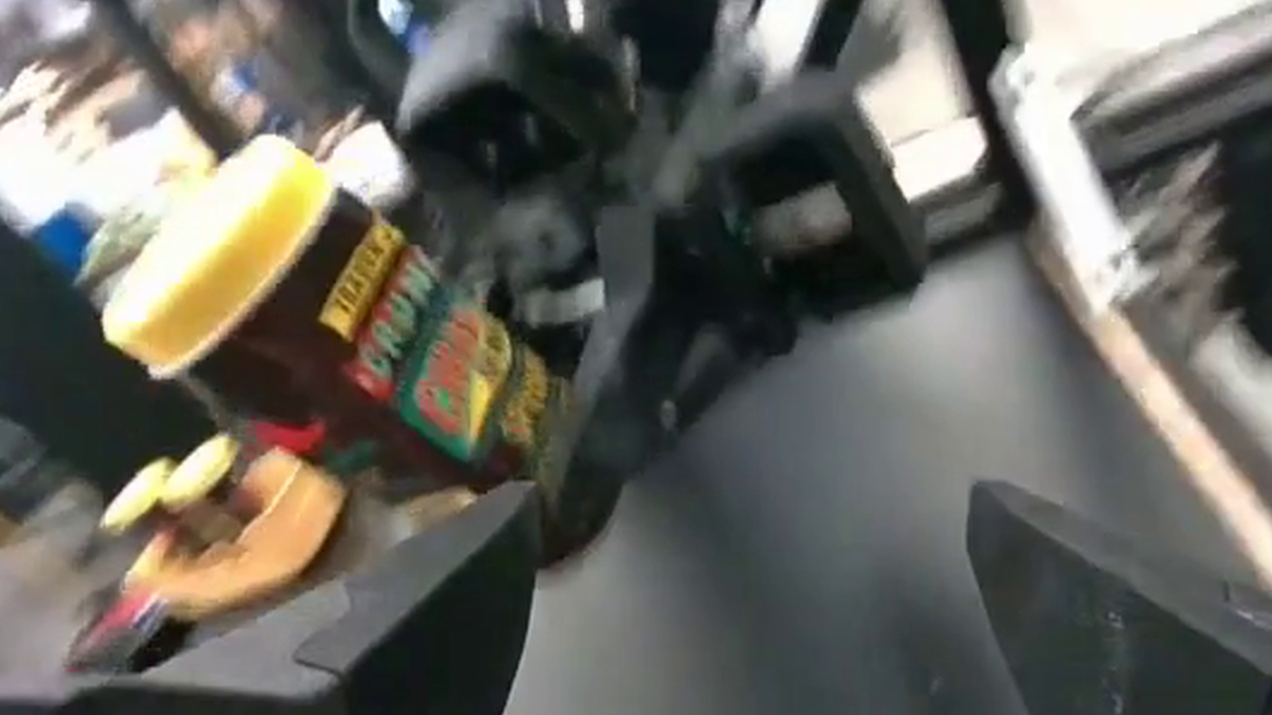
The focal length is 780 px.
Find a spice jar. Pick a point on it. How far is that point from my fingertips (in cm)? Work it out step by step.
Where the fingertips would meet: at (758, 513), depth ≈ 11.0 cm
Spice jar: at (282, 298), depth ≈ 13.1 cm
Ahead = object depth - fingertip depth = 13.1 - 11.0 = 2.1 cm
Right of the fingertips ≈ -7.8 cm
Down from the fingertips ≈ -3.2 cm
Distance = √(ahead² + right² + down²) = √(2.1² + (-7.8)² + (-3.2)²) = 8.7 cm
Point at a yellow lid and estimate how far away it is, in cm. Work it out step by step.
Position in the image: (234, 236)
Edges: (127, 353), (305, 155)
Apparent size = √((305 - 127)² + (353 - 155)²) = 266 px
Physical size ≈ 4.6 cm
Distance from the camera = focal length · physical size / apparent size = 780 · 4.6 / 266 = 13.5 cm
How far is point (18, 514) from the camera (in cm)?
386.6
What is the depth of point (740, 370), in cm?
21.3
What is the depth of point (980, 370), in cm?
42.4
